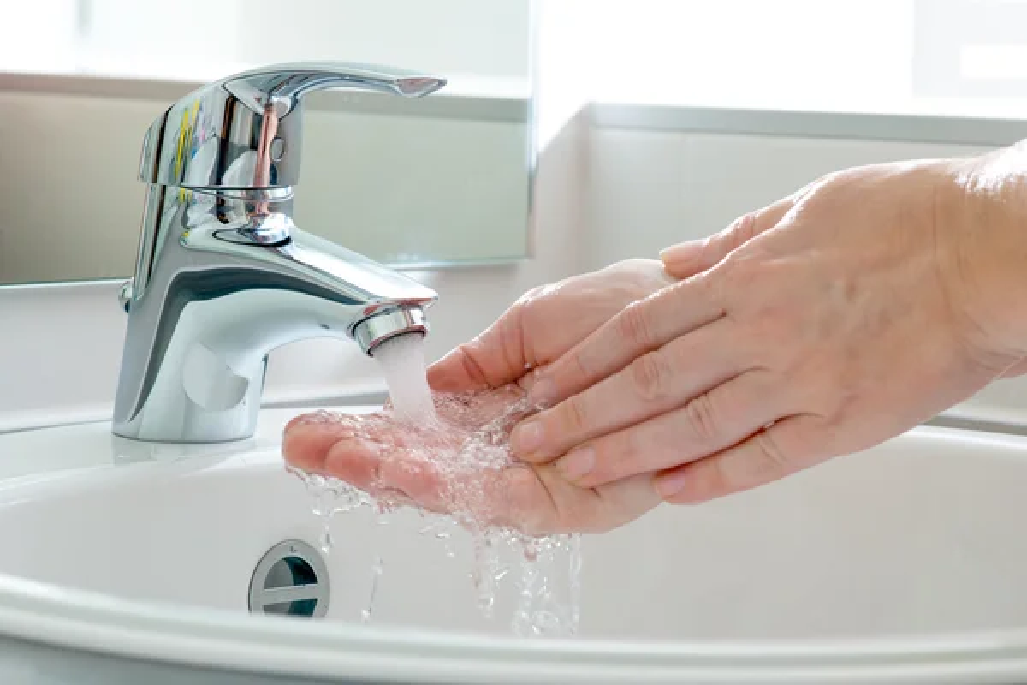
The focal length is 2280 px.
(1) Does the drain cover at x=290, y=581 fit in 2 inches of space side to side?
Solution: yes
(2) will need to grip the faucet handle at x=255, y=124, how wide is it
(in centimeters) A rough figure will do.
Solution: 4 centimeters
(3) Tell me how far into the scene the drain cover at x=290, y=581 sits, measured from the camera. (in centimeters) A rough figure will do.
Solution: 85 centimeters
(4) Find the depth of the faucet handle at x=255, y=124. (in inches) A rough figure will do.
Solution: 31 inches
